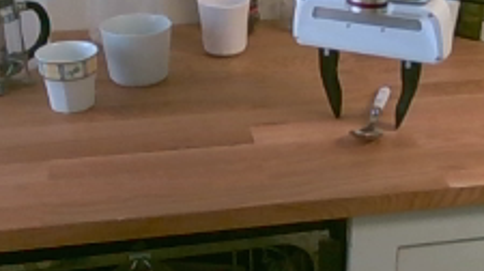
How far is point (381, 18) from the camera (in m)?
1.04
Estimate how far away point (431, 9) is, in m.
1.00
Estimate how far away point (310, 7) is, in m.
1.08
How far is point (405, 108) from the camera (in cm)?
108.4
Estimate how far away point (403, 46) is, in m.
1.04
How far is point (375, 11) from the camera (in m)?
1.04
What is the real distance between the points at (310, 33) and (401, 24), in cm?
12.1
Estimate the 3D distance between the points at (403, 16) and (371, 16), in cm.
4.1
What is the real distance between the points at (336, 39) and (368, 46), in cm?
4.3
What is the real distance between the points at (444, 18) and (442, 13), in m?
0.007
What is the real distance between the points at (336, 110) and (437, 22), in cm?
19.5
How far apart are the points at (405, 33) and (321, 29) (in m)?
0.11
